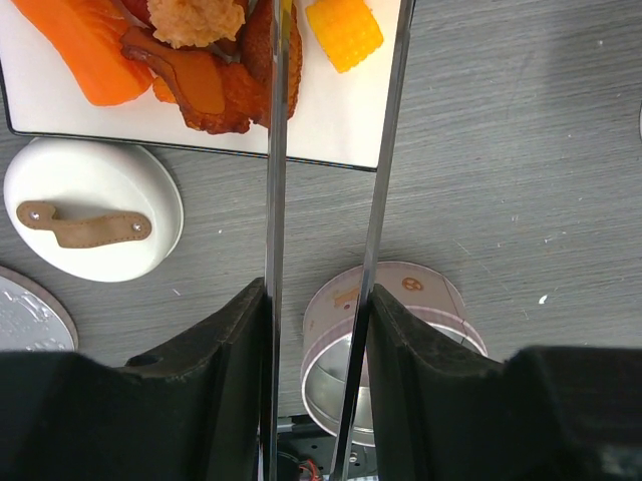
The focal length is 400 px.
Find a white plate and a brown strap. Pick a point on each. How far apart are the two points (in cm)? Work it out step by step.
White plate: at (335, 127), depth ≈ 22.6 cm
Brown strap: at (116, 227), depth ≈ 24.6 cm
Gap across the image ≈ 14.8 cm
Depth gap = 24.6 - 22.6 = 2.0 cm
Total distance = √(gap across the image² + depth gap²) = √(14.8² + 2.0²) = 14.9 cm
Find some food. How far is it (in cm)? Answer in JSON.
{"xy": [344, 25], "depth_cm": 18.2}
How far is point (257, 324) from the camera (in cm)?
11.4
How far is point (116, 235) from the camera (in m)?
0.248
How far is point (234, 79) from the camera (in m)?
0.189
